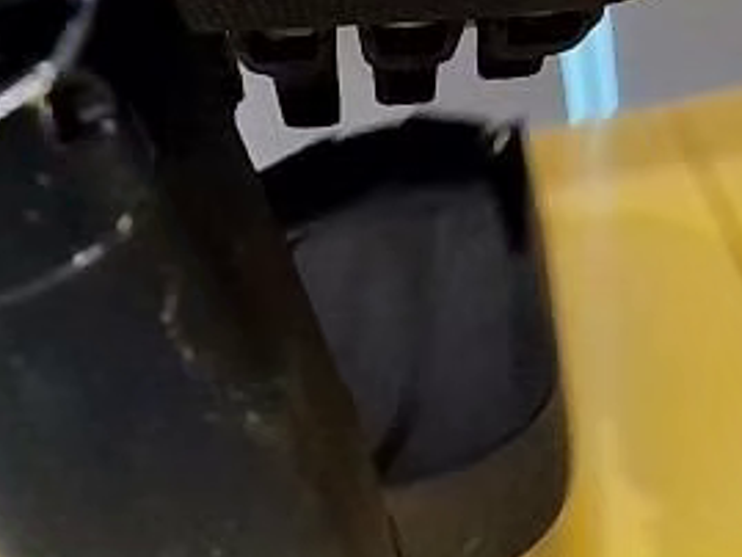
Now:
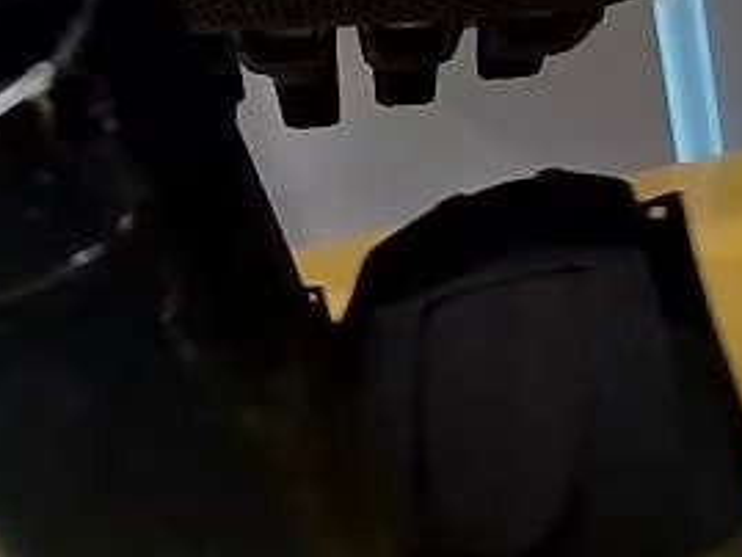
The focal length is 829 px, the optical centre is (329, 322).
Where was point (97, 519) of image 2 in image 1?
on the gripper
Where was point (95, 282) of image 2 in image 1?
on the gripper
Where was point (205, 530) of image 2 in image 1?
on the gripper
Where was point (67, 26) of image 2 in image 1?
on the gripper
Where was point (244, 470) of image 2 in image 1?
on the gripper
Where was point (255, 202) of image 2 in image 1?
on the gripper
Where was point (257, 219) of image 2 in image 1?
on the gripper
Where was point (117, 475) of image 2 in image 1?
on the gripper
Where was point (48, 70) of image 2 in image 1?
on the gripper
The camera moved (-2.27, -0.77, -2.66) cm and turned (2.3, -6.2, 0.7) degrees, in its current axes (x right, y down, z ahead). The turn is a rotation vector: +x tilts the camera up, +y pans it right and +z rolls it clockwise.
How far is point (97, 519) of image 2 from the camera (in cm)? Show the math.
In image 1: it moves with the camera, so can't triangulate
Estimated depth ~ 6.3 cm
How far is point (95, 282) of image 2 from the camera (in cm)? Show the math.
In image 1: it moves with the camera, so can't triangulate
Estimated depth ~ 5.5 cm
